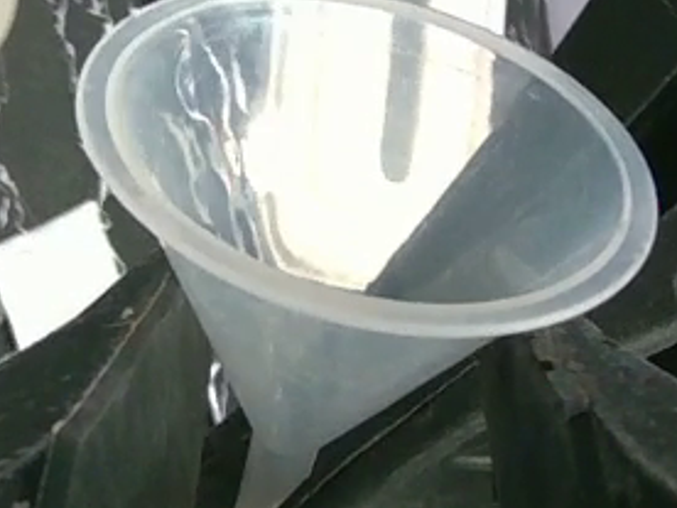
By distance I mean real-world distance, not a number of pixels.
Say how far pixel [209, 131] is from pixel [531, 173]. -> roughly 41 mm
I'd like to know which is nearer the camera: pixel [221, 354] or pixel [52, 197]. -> pixel [221, 354]
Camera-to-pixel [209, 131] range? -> roughly 133 mm
